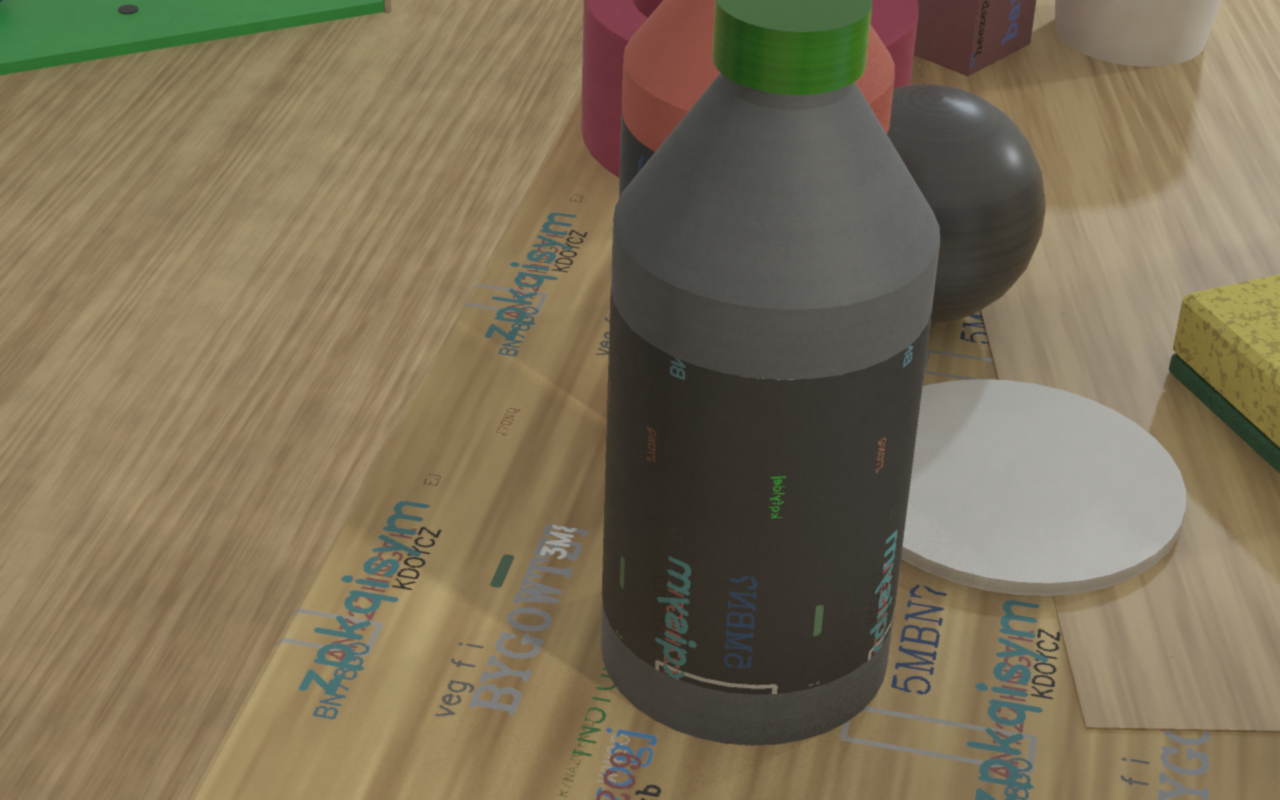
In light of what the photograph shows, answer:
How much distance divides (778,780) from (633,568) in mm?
56

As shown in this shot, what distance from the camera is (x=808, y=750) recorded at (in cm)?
49.3

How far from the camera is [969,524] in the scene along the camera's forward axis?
0.554 metres

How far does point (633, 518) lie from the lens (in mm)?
476

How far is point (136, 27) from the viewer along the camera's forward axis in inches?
98.33

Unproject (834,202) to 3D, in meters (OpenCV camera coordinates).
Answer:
(0.037, -0.038, 0.431)

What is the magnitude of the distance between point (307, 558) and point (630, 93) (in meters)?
1.253

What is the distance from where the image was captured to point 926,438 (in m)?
0.584

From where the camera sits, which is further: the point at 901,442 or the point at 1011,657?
the point at 1011,657

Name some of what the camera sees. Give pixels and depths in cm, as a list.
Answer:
- coaster (1036, 490): 56.7 cm

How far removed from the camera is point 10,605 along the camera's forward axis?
1.693m

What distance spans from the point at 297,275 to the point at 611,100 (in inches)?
56.67

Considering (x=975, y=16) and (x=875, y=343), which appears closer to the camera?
(x=875, y=343)

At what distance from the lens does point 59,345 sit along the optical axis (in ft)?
6.523

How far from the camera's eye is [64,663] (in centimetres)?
164.1

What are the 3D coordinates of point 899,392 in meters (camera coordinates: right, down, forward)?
(0.053, -0.002, 0.455)

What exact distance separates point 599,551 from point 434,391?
0.267 feet

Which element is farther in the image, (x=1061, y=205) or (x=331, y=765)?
(x=1061, y=205)
